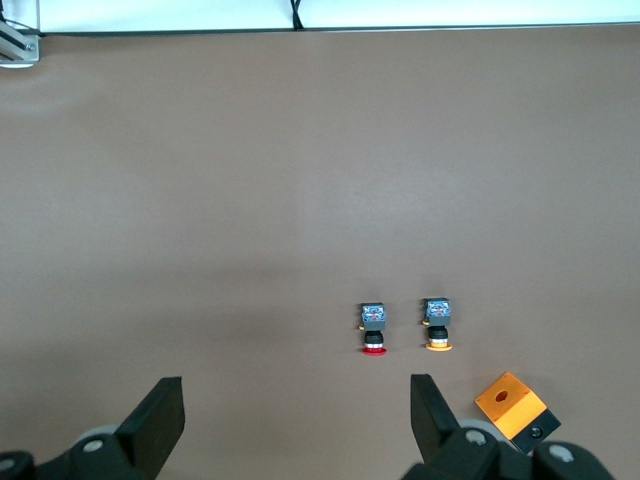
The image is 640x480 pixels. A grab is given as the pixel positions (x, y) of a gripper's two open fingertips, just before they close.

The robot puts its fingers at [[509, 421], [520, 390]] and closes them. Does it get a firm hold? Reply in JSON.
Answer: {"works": false, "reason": "too_narrow"}

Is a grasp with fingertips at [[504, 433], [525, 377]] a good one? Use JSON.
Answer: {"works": true}

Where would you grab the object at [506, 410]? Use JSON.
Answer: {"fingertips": [[497, 434], [540, 392]]}

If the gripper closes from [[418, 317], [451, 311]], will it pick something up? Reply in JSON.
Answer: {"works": true}

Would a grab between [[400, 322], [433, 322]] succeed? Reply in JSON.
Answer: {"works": false, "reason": "finger_hits_object"}

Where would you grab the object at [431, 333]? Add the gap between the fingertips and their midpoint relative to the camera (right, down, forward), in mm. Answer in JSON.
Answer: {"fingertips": [[416, 323], [453, 321]], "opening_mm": 57, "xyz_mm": [174, 125, 597]}

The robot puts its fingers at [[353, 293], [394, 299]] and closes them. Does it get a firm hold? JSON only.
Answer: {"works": false, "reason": "slips"}

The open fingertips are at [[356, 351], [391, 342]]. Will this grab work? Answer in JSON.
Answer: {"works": true}

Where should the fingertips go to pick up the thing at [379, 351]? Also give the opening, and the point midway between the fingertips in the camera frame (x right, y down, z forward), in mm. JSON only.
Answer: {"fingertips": [[356, 328], [389, 327]], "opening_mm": 51, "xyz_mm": [79, 134, 599]}

